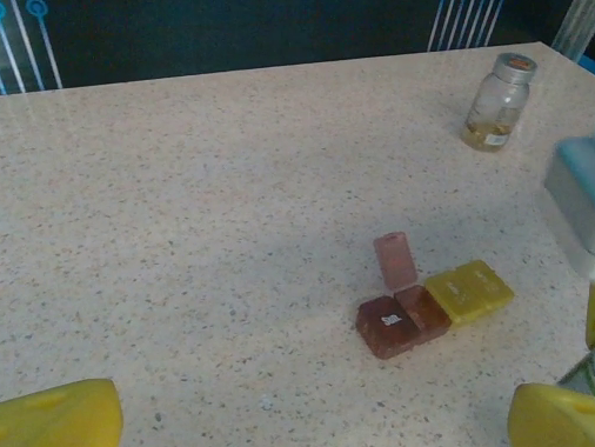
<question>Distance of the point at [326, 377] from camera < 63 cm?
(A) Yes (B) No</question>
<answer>(A)</answer>
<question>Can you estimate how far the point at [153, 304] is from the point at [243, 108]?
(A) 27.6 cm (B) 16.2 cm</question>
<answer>(A)</answer>
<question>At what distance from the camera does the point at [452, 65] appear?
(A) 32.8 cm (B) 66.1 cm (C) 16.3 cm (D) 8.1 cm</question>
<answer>(B)</answer>
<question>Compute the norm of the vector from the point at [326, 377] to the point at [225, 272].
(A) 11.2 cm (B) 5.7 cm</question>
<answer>(A)</answer>
